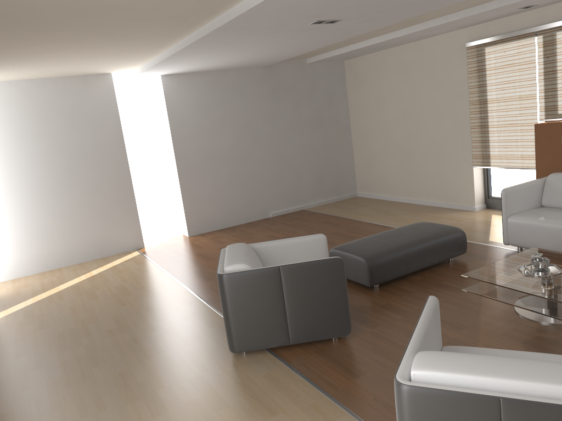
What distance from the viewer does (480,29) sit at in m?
6.29

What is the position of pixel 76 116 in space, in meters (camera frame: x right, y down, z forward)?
(-2.84, -1.31, 6.75)

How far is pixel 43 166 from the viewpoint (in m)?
6.62

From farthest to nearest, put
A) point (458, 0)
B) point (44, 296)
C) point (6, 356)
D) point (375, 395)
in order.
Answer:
point (44, 296) → point (458, 0) → point (6, 356) → point (375, 395)

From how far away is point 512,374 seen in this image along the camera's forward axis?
5.61 ft

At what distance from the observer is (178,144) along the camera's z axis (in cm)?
750

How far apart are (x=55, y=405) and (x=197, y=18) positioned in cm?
318

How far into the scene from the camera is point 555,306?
10.4ft

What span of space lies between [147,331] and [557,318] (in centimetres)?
319

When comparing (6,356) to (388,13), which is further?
(388,13)

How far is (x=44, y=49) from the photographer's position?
461cm

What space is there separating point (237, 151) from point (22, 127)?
3.12 meters

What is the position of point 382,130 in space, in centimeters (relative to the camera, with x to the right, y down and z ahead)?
(173, -137, 832)

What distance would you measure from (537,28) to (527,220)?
7.85ft

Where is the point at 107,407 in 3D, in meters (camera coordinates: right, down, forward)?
(-1.12, 1.27, 3.14)

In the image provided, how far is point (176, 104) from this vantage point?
24.3ft

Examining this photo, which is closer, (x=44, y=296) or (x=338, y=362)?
(x=338, y=362)

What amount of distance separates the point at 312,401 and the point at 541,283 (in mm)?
1790

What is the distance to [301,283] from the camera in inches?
137

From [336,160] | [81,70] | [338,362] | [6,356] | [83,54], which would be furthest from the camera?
[336,160]

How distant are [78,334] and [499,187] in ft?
18.5

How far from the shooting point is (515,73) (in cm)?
598

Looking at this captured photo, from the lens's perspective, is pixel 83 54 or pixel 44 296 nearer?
pixel 83 54
